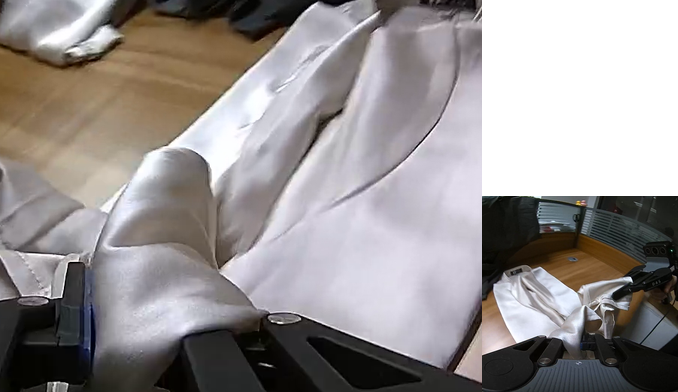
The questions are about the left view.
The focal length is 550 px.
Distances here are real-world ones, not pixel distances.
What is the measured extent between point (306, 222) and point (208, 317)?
242 mm

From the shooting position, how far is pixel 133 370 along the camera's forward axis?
8.7 centimetres

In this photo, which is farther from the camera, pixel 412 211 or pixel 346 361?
pixel 412 211

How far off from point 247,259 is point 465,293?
4.91 inches

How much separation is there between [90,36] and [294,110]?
0.328 meters

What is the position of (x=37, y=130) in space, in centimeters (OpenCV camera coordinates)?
(-19.3, -6.3, 51.1)

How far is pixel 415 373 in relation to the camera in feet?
0.246

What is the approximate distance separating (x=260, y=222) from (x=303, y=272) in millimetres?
54

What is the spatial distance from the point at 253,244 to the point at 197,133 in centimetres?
11.1

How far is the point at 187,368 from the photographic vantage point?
7.6 centimetres

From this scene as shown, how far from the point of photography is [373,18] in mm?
411

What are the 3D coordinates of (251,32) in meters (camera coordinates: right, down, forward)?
(0.013, -0.144, 0.492)

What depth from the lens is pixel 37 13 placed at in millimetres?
646

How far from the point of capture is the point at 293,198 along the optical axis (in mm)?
341

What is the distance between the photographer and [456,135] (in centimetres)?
32.8

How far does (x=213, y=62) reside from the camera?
0.483 meters

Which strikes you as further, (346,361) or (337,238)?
(337,238)

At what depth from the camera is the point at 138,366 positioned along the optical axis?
0.284 feet

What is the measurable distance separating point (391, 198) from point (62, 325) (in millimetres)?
255

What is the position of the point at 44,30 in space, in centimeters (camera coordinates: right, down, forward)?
(-23.6, -20.3, 63.7)
